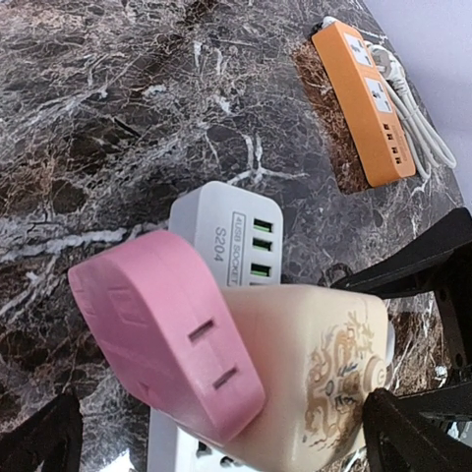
In the image, which direction should the beige cube adapter at x=315, y=339 be nudged to increase its distance from the pink adapter at x=148, y=297, right or left?
[A] right [B] left
A
Switching sharp focus from the orange power strip at x=356, y=79 to the pink adapter at x=148, y=297, should the focus distance move nearer or farther?
[A] farther [B] nearer
B
A robot must accept the correct claim about distance to the camera. Which does it accept: the orange power strip at x=356, y=79 is nearer or the beige cube adapter at x=315, y=339 is nearer?
[A] the beige cube adapter is nearer [B] the orange power strip is nearer
A
In a y-up frame laid over the photo, is the y component of the offset vector from the orange power strip at x=356, y=79 toward the pink adapter at x=148, y=297 positive or negative?
[A] negative [B] positive
A
If the robot clears objects from right to left in the image, which does it pick first, the pink adapter at x=148, y=297 or the beige cube adapter at x=315, y=339?
[A] the pink adapter [B] the beige cube adapter
B
